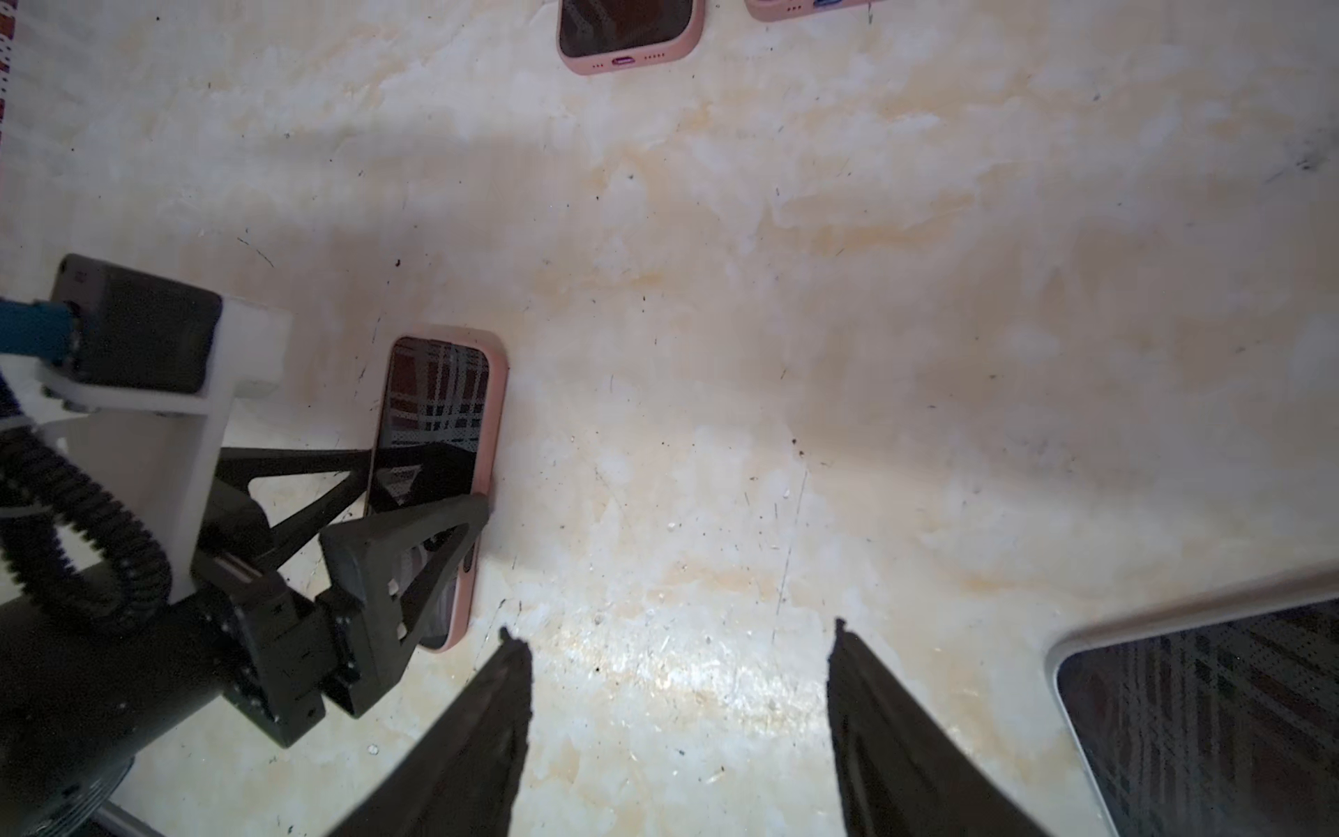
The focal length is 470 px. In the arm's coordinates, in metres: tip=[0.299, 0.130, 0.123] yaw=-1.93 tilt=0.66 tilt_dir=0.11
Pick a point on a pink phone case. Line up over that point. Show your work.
Pink phone case: at (671, 50)
Spot straight below the gripper: (759, 566)
Error right in the image ≈ -0.033 m
Error up in the image ≈ 0.218 m
Image right, in the arm's axes = (cos(yaw), sin(yaw)) = (cos(-1.93), sin(-1.93)) = (-0.352, -0.936)
Image up, in the arm's axes = (-sin(yaw), cos(yaw)) = (0.936, -0.352)
Move = error right * image right + error up * image up = -0.033 * (-0.352, -0.936) + 0.218 * (0.936, -0.352) = (0.216, -0.046) m
Target = tip + move = (0.299, 0.130) + (0.216, -0.046) = (0.515, 0.084) m
Length of the move = sqrt(0.216^2 + (-0.046)^2) = 0.221 m
Lined up before moving (within 0.02 m)? 0.221 >= 0.02, so no
